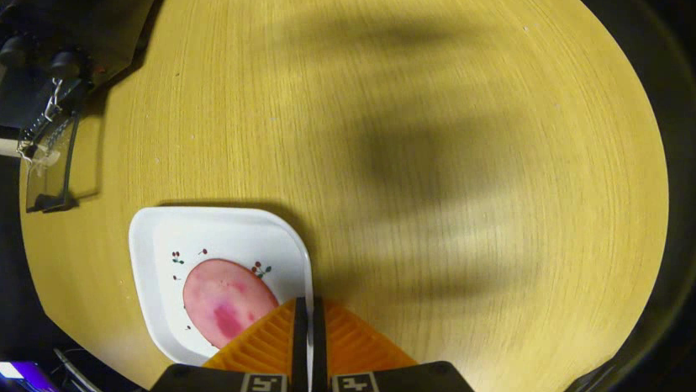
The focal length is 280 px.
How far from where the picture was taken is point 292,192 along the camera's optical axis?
0.158m

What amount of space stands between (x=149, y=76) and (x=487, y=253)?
310mm

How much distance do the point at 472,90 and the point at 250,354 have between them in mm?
180

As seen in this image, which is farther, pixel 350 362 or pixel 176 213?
pixel 176 213

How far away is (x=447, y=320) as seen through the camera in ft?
0.473

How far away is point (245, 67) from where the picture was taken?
0.526ft

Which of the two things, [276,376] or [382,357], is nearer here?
[276,376]

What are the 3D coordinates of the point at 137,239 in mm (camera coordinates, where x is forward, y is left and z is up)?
(167, 163, -41)

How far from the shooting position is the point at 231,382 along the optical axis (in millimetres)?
59

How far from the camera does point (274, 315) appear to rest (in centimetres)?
12.5

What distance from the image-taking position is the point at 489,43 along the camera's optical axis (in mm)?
127

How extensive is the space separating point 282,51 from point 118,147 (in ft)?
0.618

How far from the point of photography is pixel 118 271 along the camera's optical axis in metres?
0.205

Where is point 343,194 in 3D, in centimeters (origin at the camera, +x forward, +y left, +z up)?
(15.2, 0.2, 0.1)

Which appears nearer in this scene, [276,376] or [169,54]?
[276,376]

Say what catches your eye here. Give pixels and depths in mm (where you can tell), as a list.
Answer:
- black toaster oven [81, 2]
- white square plate [207, 246]: 168 mm
- wooden table [442, 128]: 138 mm

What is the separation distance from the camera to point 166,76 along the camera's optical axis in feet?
0.580

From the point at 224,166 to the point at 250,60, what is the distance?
8.7 cm
